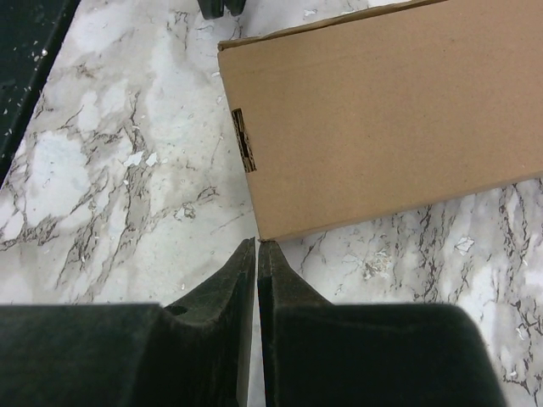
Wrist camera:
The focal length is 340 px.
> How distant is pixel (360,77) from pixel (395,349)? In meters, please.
0.141 metres
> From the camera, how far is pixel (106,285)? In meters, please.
0.191 metres
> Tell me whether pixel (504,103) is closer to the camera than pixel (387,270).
yes
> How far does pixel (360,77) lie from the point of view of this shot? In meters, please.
0.150 metres
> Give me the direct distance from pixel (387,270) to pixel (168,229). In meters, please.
0.128 metres
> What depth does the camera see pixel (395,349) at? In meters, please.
0.032 metres
